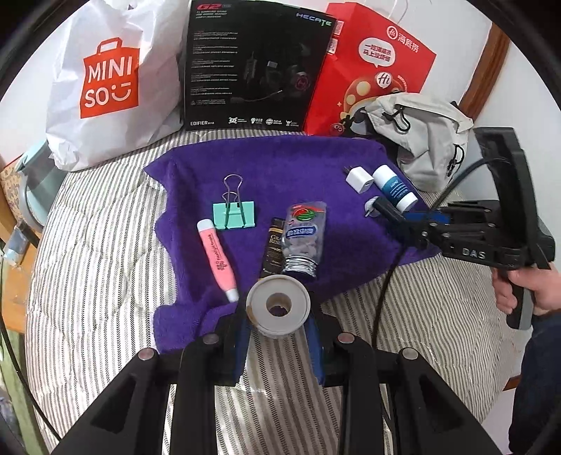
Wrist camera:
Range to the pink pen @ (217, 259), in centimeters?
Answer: 18.2 cm
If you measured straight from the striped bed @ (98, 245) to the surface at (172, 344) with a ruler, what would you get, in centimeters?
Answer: 15.6 cm
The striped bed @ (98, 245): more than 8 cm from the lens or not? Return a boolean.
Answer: true
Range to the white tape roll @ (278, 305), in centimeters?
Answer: 10.6 cm
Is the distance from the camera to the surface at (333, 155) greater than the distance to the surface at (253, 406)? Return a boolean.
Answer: true
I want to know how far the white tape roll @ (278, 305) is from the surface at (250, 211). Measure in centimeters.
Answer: 12.8 cm
